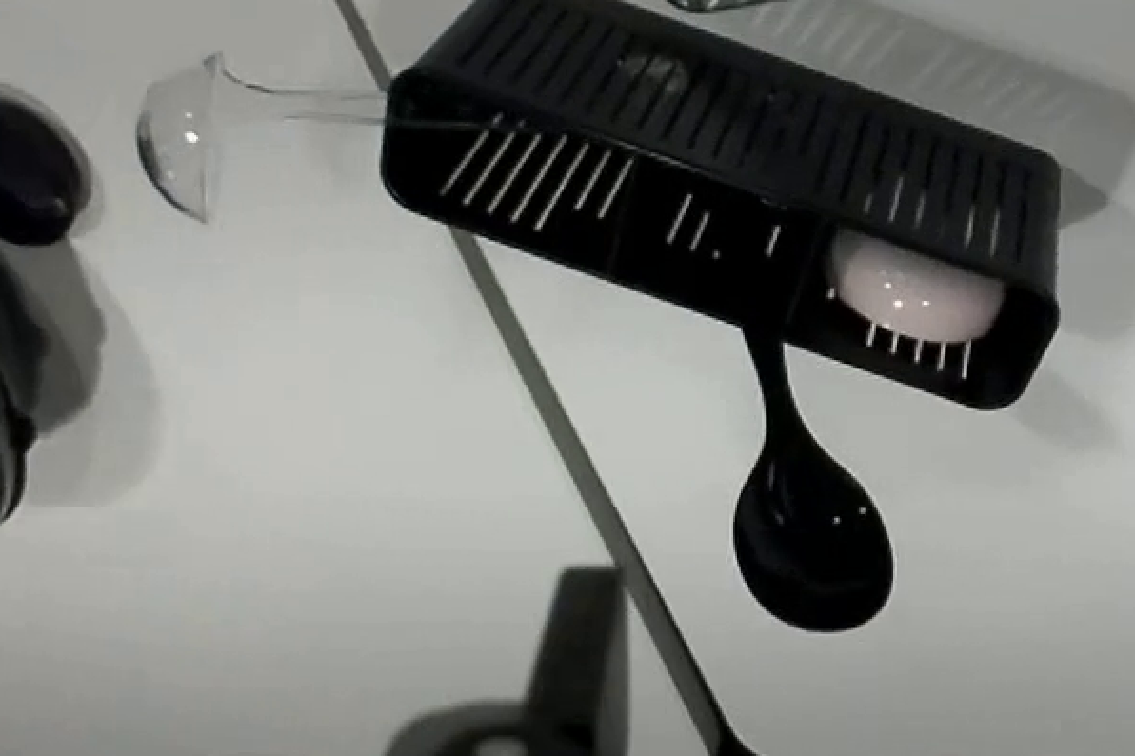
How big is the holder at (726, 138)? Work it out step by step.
True size ≈ 24.8 cm
Edge pixels: (410, 68), (1053, 295)
Size in pixels = √((1053 - 410)² + (295 - 68)²) = 682 px
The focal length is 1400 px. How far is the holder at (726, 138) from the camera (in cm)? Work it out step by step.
Depth = focal length · true size / size in pixels = 1400 · 24.8 / 682 = 50.9 cm
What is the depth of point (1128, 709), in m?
0.81
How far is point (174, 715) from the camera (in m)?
1.02
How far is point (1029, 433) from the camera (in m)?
0.69
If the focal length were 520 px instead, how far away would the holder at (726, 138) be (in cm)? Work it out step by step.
Depth = focal length · true size / size in pixels = 520 · 24.8 / 682 = 18.9 cm
